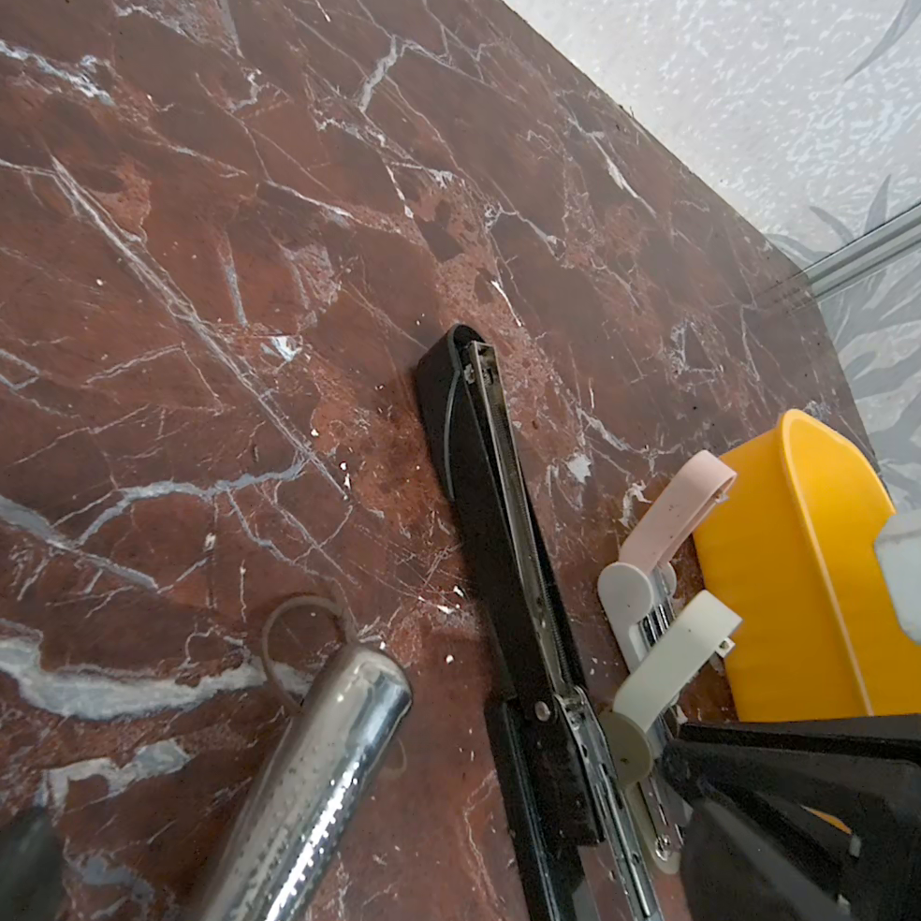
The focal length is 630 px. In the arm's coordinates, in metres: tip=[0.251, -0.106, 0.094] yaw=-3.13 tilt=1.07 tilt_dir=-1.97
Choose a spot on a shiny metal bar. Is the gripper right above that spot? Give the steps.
Shiny metal bar: pixel (313, 783)
Going straight down, the gripper lands at: (157, 842)
Error right in the image ≈ 0.025 m
Error up in the image ≈ 0.012 m
Image right, in the arm's axes = (cos(yaw), sin(yaw)) = (cos(-3.13), sin(-3.13)) = (-1.000, -0.012)
Image up, in the arm's axes = (-sin(yaw), cos(yaw)) = (0.012, -1.000)
Move = error right × image right + error up × image up = 0.025 × (-1.000, -0.012) + 0.012 × (0.012, -1.000) = (-0.025, -0.012) m
New position = tip + move = (0.251, -0.106) + (-0.025, -0.012) = (0.226, -0.118) m
Distance to move = √((-0.025)² + (-0.012)²) = 0.028 m
Lined up (within 0.02 m)? 0.028 ≥ 0.02, so no
